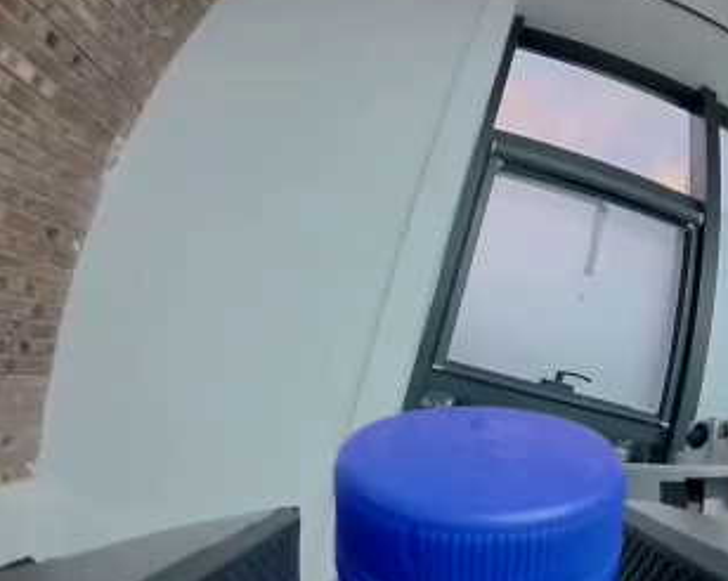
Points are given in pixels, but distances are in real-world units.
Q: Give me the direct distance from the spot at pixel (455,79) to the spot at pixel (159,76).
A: Approx. 104.4 cm
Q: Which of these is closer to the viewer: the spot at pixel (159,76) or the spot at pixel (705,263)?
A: The spot at pixel (705,263)
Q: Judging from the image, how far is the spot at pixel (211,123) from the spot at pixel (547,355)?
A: Approx. 131.2 cm
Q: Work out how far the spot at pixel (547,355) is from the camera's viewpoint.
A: Approx. 103.3 cm
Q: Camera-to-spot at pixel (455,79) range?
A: Approx. 99.0 cm
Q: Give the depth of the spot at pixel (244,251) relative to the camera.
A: Approx. 97.5 cm
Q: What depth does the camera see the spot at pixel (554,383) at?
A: Approx. 99.3 cm
